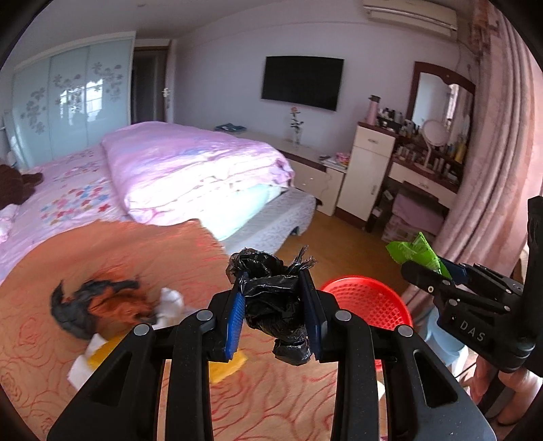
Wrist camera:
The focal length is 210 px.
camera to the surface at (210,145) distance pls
960 mm
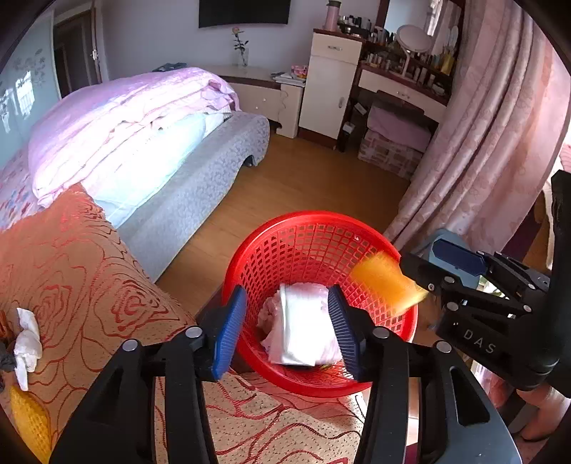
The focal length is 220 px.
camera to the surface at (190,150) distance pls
738 mm
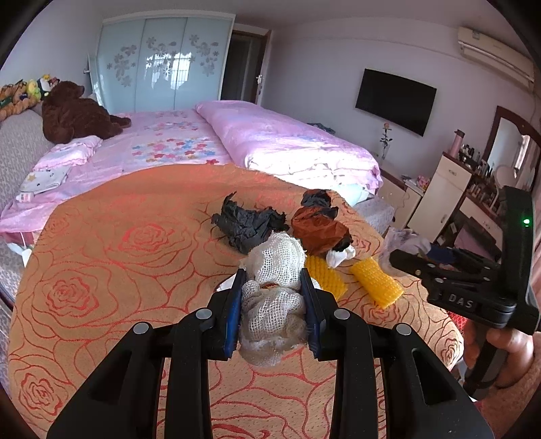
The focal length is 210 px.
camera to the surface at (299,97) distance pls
2884 mm
